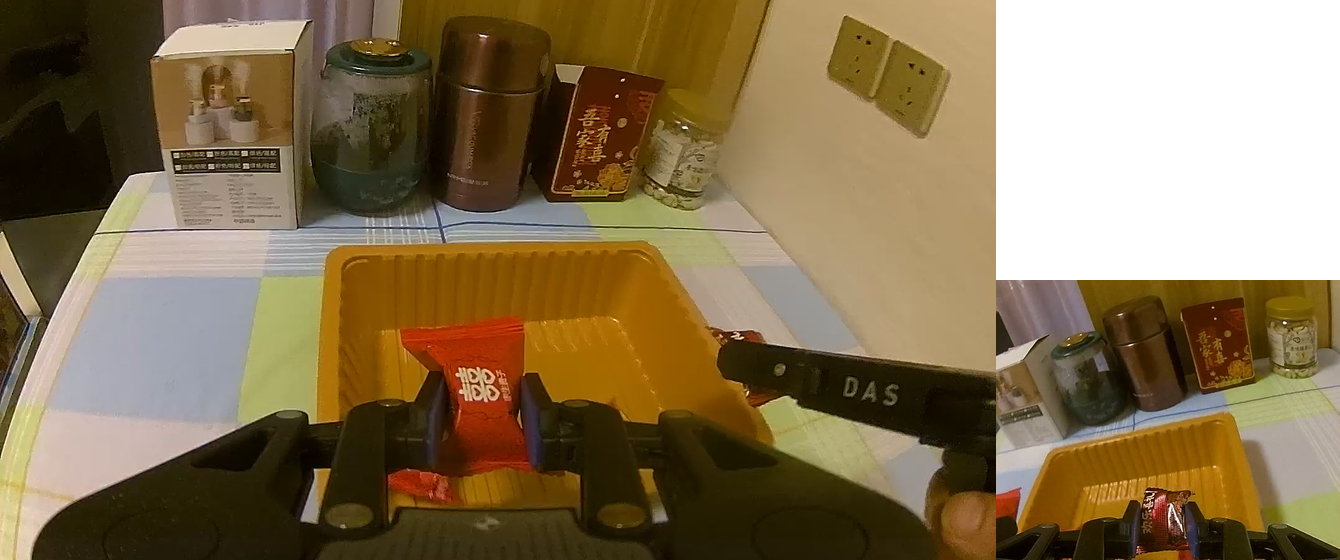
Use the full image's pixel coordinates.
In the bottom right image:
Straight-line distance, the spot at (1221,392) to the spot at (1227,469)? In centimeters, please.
21.7 centimeters.
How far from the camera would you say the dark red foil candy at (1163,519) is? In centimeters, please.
12.9 centimeters.
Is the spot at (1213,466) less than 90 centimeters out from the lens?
Yes.
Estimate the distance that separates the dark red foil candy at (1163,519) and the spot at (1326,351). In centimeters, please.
58.6 centimeters.
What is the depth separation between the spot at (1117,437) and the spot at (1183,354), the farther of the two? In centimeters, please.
16.6 centimeters.
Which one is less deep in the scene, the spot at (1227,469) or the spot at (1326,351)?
The spot at (1227,469).
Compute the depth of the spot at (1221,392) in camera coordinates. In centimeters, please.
50.3 centimeters.
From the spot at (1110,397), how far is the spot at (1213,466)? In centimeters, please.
23.8 centimeters.
